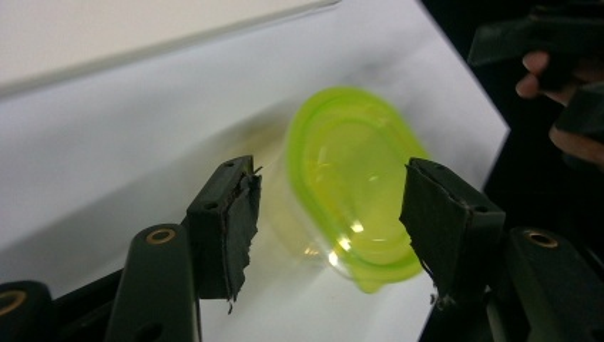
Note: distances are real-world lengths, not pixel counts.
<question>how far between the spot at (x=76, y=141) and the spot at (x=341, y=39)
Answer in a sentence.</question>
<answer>In the real scene, the spot at (x=76, y=141) and the spot at (x=341, y=39) are separated by 24.2 cm, point to point.</answer>
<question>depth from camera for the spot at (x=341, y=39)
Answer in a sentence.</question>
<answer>The estimated depth of the spot at (x=341, y=39) from the camera is 30.0 cm.</answer>
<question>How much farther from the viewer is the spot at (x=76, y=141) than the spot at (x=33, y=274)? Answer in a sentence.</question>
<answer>Behind the spot at (x=33, y=274), at a greater camera distance, sits the spot at (x=76, y=141), by 2.5 cm.</answer>
